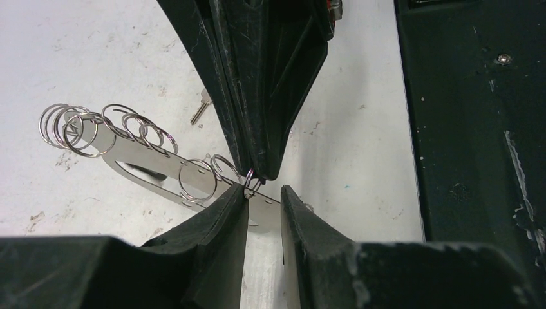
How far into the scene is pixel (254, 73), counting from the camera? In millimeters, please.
110 mm

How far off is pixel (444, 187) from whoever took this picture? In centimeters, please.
21 cm

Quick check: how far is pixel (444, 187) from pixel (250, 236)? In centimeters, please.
15 cm

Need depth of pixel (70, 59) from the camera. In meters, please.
0.38 m

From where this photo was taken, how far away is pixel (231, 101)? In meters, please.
0.12 m

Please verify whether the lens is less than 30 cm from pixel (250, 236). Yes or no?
yes

